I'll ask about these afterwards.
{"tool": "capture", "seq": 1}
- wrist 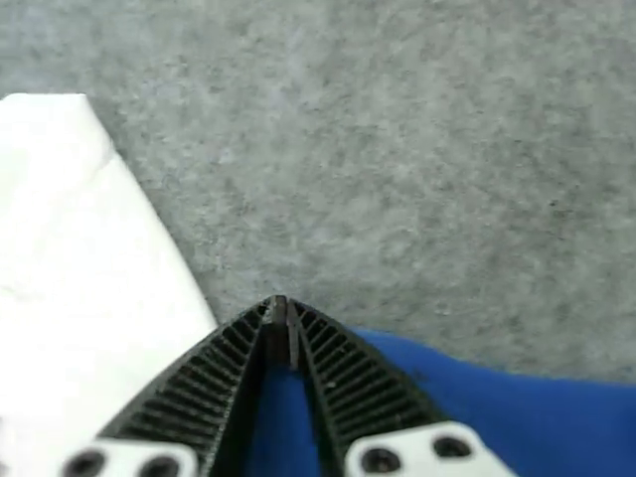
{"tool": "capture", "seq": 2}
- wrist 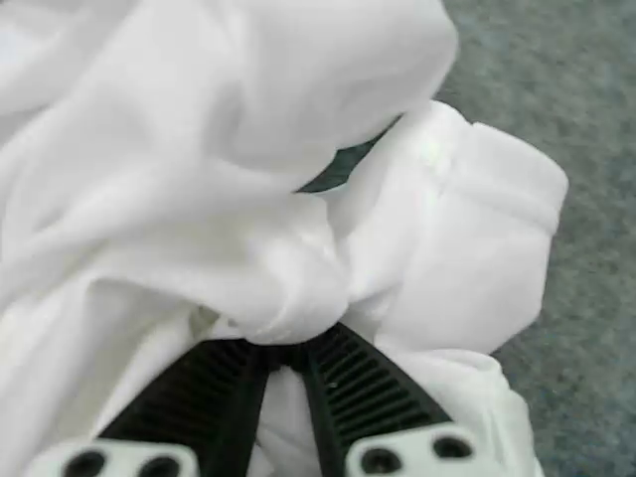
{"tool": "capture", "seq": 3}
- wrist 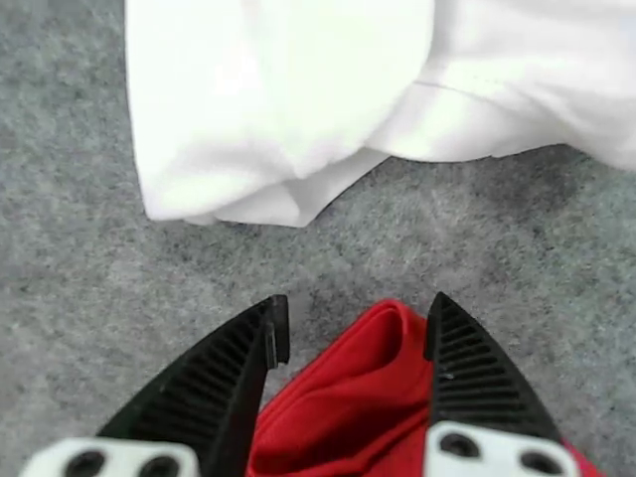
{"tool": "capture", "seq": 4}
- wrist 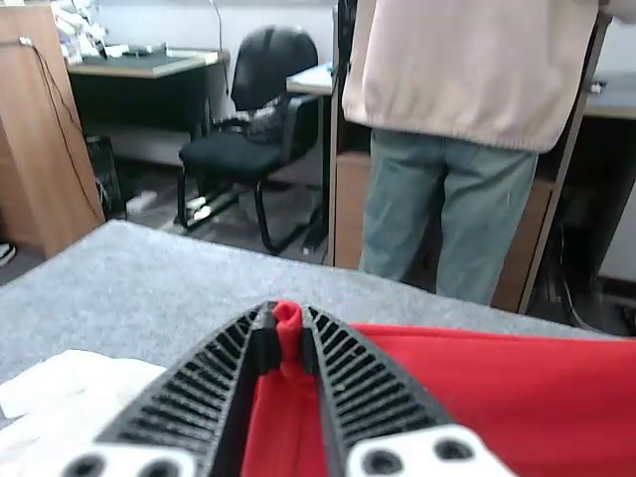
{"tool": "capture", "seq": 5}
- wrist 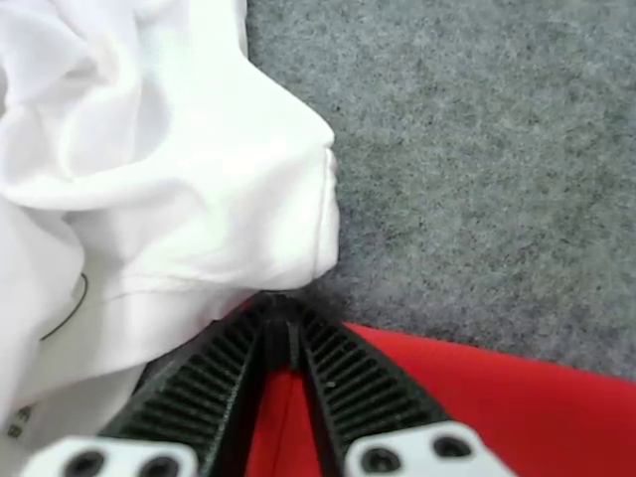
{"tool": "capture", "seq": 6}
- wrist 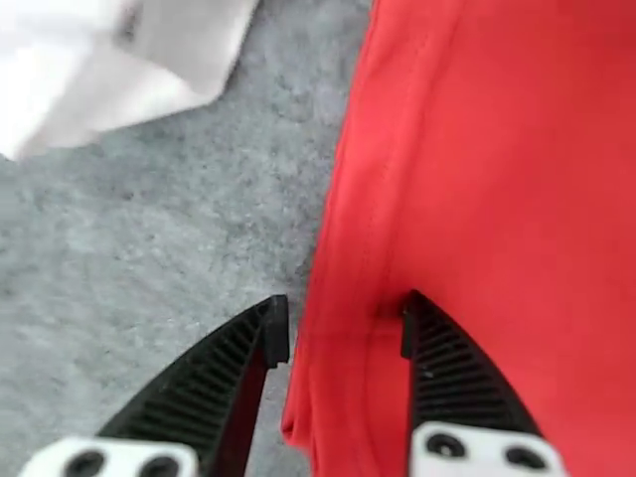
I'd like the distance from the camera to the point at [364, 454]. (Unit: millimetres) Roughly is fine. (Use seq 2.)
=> About 83 millimeters.
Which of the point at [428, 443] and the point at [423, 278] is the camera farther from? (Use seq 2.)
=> The point at [423, 278] is the more distant one.
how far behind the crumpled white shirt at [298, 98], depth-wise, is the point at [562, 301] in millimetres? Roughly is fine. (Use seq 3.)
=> Roughly 61 millimeters farther from the camera.
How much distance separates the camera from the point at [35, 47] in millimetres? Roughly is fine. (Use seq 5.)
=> About 105 millimeters.
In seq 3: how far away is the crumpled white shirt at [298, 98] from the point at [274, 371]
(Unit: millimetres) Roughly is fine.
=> 90 millimeters
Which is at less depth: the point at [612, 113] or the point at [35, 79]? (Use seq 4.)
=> The point at [612, 113].
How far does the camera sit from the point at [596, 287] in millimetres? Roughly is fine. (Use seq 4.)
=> 1615 millimeters.
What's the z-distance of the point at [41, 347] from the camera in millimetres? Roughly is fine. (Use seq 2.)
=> Its depth is about 131 millimeters.
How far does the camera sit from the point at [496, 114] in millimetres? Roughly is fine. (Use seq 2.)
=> Roughly 132 millimeters from the viewpoint.
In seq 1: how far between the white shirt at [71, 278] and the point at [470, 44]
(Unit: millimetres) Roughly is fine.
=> Best guess: 150 millimeters.
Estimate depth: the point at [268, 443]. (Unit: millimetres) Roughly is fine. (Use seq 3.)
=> Close to 138 millimeters.
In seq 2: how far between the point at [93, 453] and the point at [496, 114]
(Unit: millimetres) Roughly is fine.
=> About 130 millimeters.
